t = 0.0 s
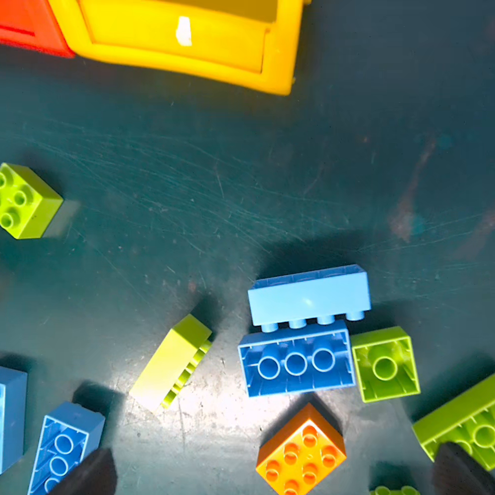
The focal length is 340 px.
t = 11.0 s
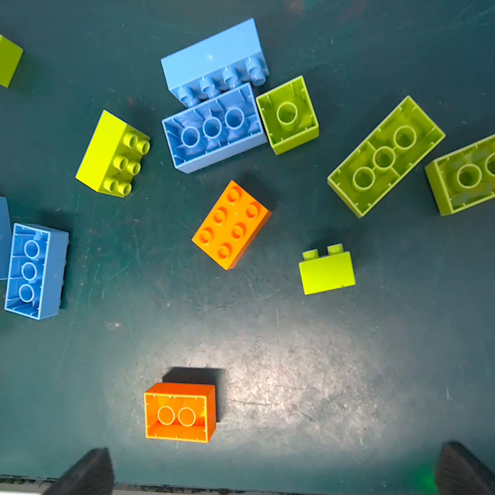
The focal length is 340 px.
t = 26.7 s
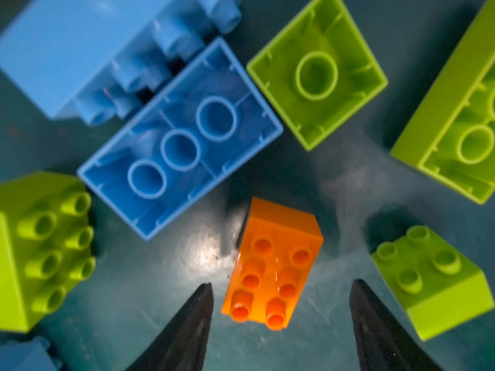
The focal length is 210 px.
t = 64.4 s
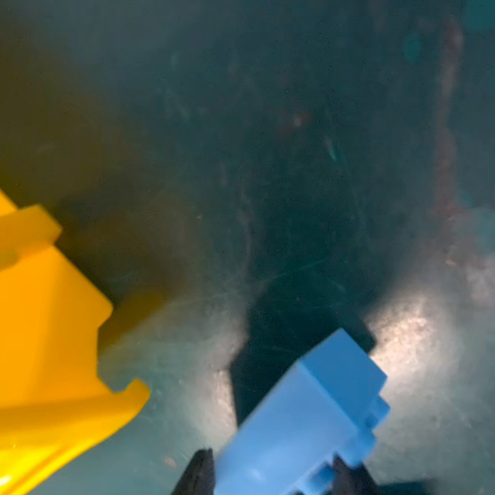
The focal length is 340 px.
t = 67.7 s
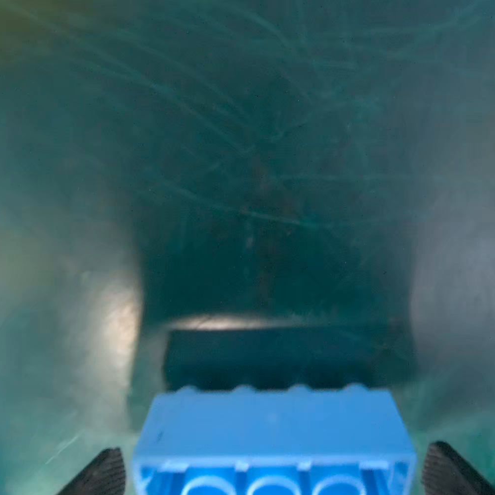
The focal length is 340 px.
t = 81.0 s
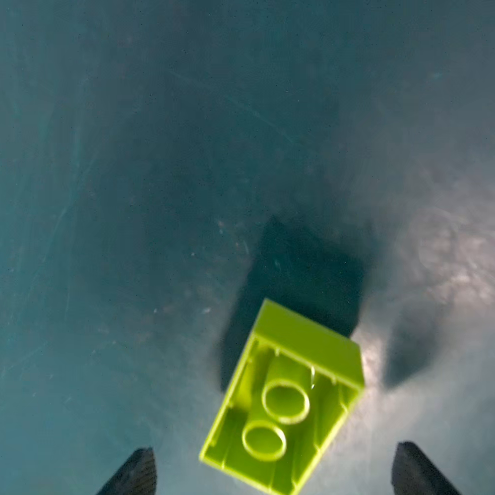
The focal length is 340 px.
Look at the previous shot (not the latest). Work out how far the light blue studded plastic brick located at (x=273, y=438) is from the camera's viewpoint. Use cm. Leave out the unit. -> 7.8
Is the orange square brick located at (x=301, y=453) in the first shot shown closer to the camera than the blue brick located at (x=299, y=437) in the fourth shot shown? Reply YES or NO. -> NO
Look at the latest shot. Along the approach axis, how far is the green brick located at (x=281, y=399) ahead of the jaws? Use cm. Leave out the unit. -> 0.7
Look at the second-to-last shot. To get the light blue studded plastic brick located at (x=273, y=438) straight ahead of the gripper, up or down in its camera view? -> up
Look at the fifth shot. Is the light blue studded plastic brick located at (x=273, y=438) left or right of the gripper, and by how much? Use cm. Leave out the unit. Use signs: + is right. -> 0.4
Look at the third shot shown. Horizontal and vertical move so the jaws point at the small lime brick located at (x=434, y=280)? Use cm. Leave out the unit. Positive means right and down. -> 6.5, -1.4
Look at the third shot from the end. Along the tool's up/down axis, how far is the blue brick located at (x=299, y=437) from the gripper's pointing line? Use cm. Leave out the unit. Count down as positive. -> -1.0
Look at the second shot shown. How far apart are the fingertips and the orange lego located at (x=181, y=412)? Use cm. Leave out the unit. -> 16.1
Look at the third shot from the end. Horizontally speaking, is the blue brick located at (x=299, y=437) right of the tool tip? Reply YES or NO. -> YES
